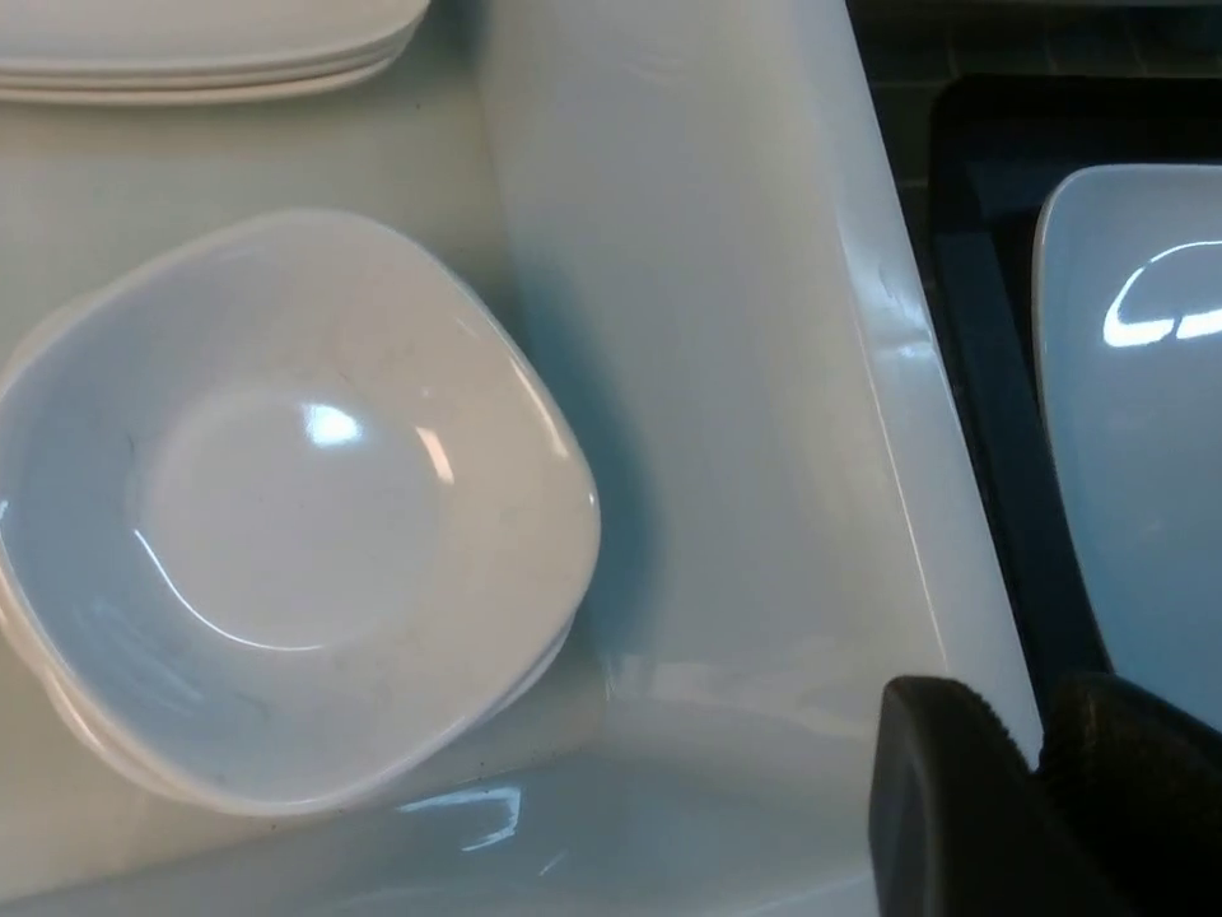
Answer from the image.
**Is the dish at 281,396 small enough across to fit a 20 centimeters opening?
a) No b) Yes**
b)

**Distance between the dark tray at 1022,129 and the dish at 281,396 please
a) 18.5 centimeters b) 31.9 centimeters c) 10.7 centimeters d) 54.9 centimeters**
b)

